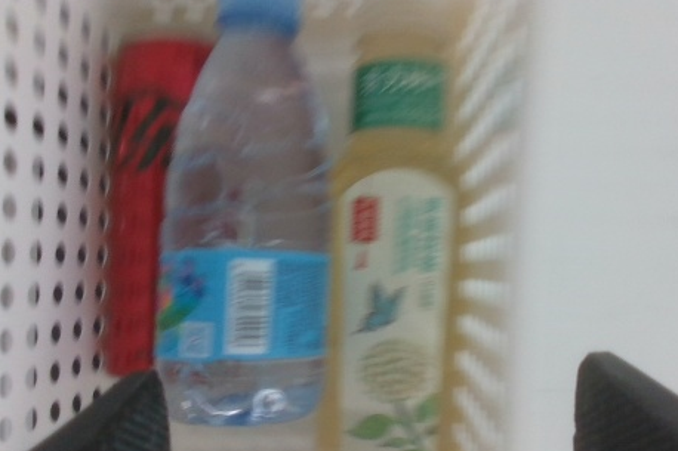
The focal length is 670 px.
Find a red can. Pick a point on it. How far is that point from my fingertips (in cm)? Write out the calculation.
Where the fingertips would meet: at (383, 406), depth: about 11.9 cm
Red can: at (156, 70), depth: about 28.5 cm
Ahead = object depth - fingertip depth = 28.5 - 11.9 = 16.6 cm
Right of the fingertips: about -9.1 cm
Down from the fingertips: about -10.3 cm
Straight-line distance = sqrt(ahead^2 + right^2 + down^2) = sqrt(16.6^2 + (-9.1)^2 + (-10.3)^2) = 21.6 cm
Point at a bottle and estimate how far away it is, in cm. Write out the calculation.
Position in the image: (244, 228)
Edges: (166, 196), (327, 204)
Span in pixels = sqrt((327 - 166)^2 + (204 - 196)^2) = 161 px
Physical span: about 6.0 cm
Depth = focal length * physical span / span in pixels = 670 * 6.0 / 161 = 25.0 cm
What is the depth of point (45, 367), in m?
0.27
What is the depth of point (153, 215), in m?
0.28
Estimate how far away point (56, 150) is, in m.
0.27
